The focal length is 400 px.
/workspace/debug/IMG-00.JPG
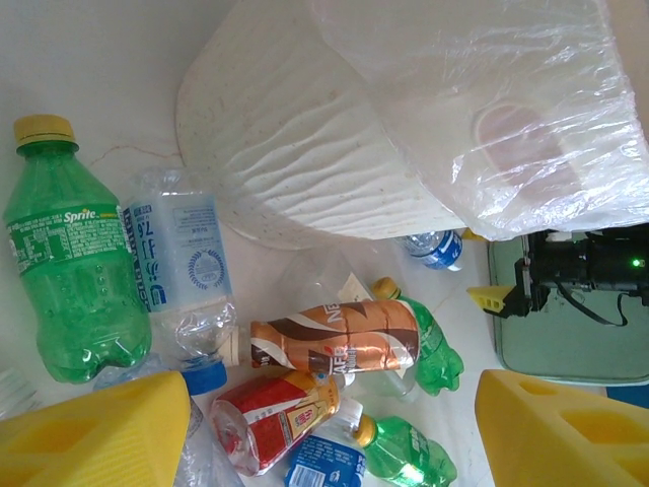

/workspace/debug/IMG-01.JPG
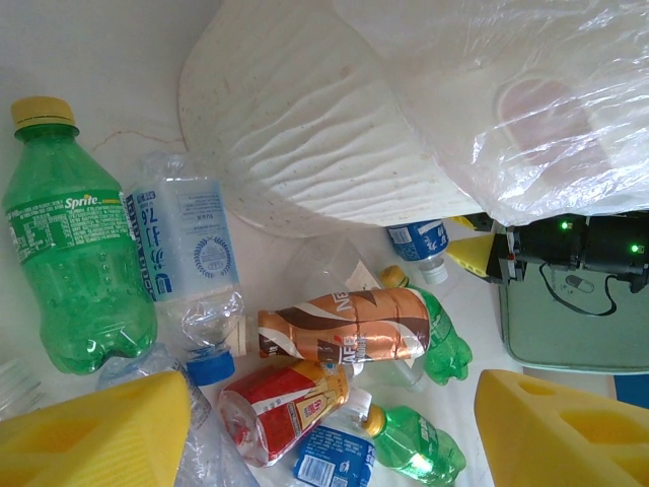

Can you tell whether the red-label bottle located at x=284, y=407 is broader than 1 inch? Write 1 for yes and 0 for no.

1

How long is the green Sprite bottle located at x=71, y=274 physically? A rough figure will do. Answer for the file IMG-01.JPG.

The maximum extent of the green Sprite bottle located at x=71, y=274 is roughly 6 inches.

